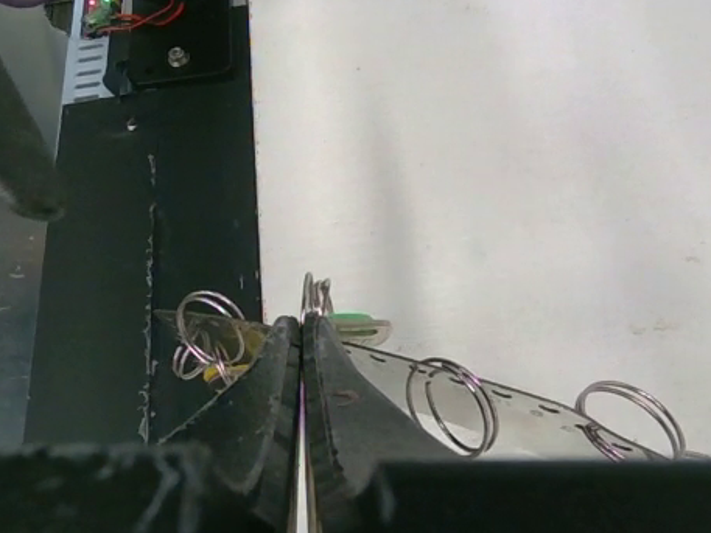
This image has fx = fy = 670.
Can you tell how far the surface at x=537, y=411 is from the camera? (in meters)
Close to 0.330 meters.
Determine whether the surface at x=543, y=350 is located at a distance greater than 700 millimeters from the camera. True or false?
False
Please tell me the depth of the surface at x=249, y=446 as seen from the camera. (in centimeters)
It's about 7.7 centimeters away.
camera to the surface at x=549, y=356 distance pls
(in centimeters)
It's roughly 34.5 centimeters from the lens.
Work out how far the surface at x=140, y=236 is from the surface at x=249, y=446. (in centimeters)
They're about 33.0 centimeters apart.
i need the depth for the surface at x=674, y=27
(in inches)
Approximately 16.9 inches.
